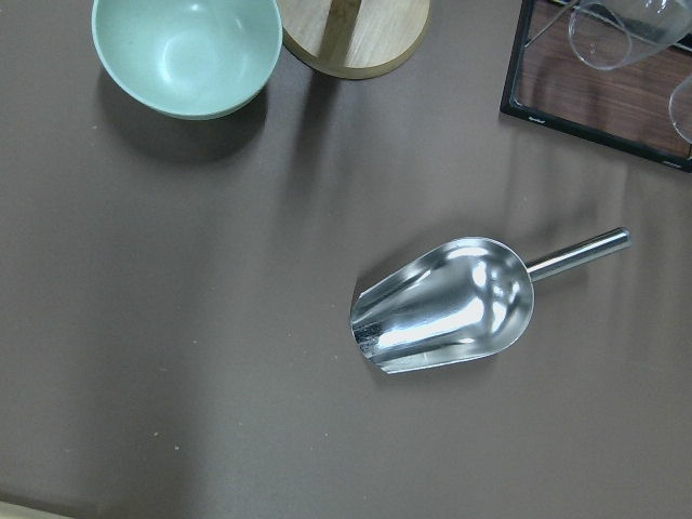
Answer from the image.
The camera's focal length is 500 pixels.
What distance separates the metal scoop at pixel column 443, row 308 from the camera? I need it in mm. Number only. 413
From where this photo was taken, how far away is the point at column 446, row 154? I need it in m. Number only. 0.450
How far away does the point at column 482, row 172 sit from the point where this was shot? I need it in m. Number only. 0.455
